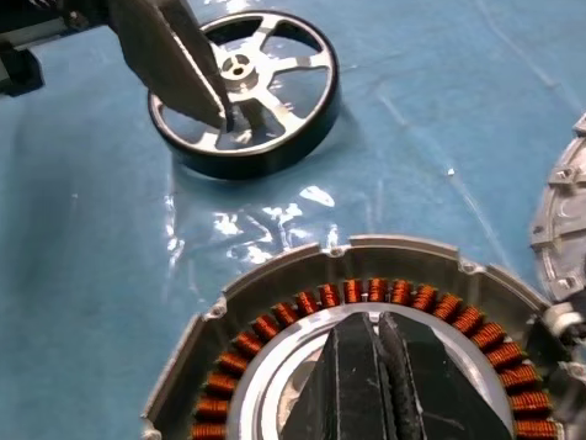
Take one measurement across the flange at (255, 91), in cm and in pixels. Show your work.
Physical size: about 8.1 cm
Opposite edges: (194, 169), (310, 24)
Size in pixels = sqrt((310 - 194)^2 + (169 - 24)^2) = 186 px
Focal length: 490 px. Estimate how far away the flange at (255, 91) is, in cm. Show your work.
Distance from the camera = focal length * physical size / size in pixels = 490 * 8.1 / 186 = 21.3 cm
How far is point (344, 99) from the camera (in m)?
0.23
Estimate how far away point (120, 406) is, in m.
0.14
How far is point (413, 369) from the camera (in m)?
0.07
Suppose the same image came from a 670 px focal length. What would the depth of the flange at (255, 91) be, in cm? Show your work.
Distance from the camera = focal length * physical size / size in pixels = 670 * 8.1 / 186 = 29.2 cm
